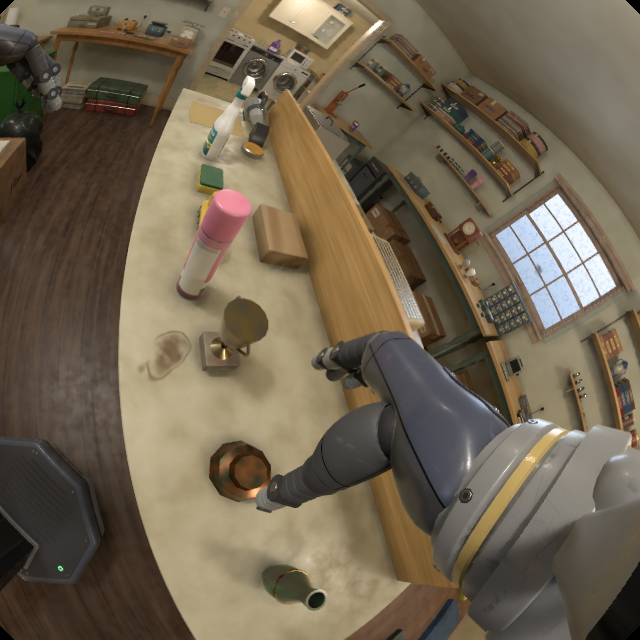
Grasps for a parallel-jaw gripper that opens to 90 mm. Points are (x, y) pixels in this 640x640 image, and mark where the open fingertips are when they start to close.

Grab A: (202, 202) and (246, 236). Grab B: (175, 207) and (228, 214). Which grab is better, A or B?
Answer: A

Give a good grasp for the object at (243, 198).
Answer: [[201, 206], [247, 230]]

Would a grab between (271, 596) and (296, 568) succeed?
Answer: No

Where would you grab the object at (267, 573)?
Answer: [[289, 606], [311, 577]]

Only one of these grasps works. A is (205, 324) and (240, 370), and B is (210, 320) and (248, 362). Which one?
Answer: B

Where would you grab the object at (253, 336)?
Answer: [[215, 308], [260, 349]]

